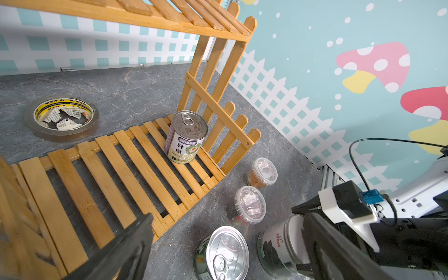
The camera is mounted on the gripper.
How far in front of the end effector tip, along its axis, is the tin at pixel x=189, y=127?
0.223m

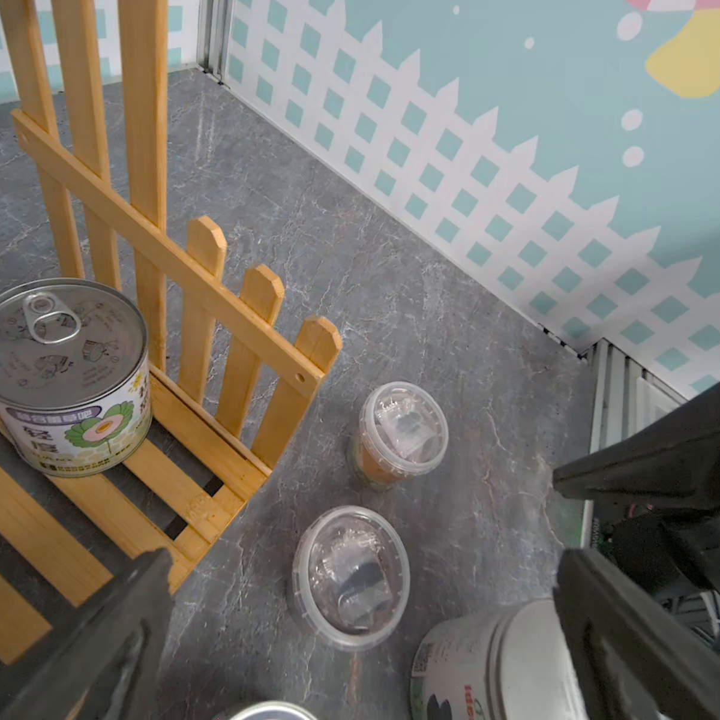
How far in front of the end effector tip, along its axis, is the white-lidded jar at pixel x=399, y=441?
0.170m

